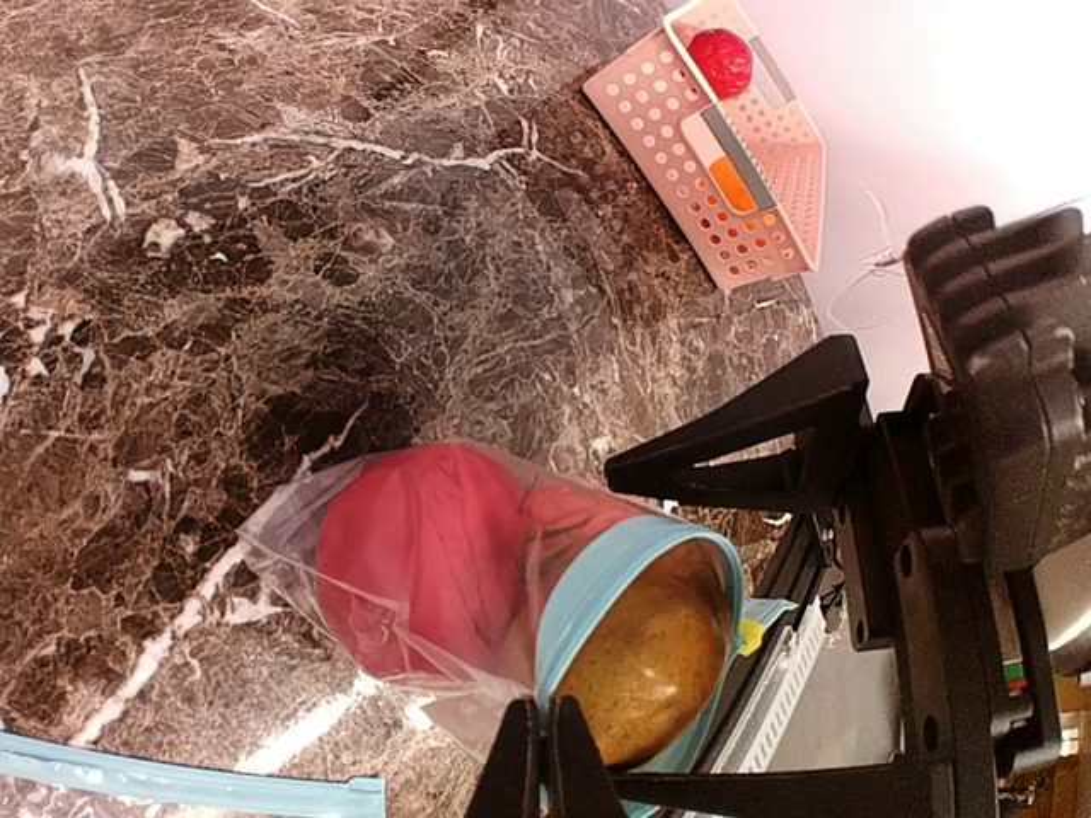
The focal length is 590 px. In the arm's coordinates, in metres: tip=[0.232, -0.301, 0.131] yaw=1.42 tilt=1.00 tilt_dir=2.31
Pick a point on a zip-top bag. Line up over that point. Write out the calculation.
Zip-top bag: at (299, 563)
Spot straight below the gripper: (297, 651)
Offset right in the image ≈ -0.001 m
Offset up in the image ≈ 0.030 m
Image right, in the arm's axes = (cos(yaw), sin(yaw)) = (cos(1.42), sin(1.42)) = (0.150, 0.989)
Image up, in the arm's axes = (-sin(yaw), cos(yaw)) = (-0.989, 0.150)
Move = offset right * image right + offset up * image up = -0.001 * (0.150, 0.989) + 0.030 * (-0.989, 0.150) = (-0.030, 0.004) m
New position = tip + move = (0.232, -0.301) + (-0.030, 0.004) = (0.202, -0.297) m
Length of the move = sqrt((-0.030)^2 + 0.004^2) = 0.030 m
Already lined up (within 0.02 m)? 0.030 >= 0.02, so no
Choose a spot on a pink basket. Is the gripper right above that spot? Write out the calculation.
Pink basket: at (674, 145)
Spot straight below the gripper: (297, 651)
Offset right in the image ≈ 0.204 m
Offset up in the image ≈ 0.302 m
Image right, in the arm's axes = (cos(yaw), sin(yaw)) = (cos(1.42), sin(1.42)) = (0.150, 0.989)
Image up, in the arm's axes = (-sin(yaw), cos(yaw)) = (-0.989, 0.150)
Move = offset right * image right + offset up * image up = 0.204 * (0.150, 0.989) + 0.302 * (-0.989, 0.150) = (-0.268, 0.247) m
New position = tip + move = (0.232, -0.301) + (-0.268, 0.247) = (-0.036, -0.054) m
Length of the move = sqrt((-0.268)^2 + 0.247^2) = 0.364 m
Lined up (within 0.02 m)? 0.364 >= 0.02, so no
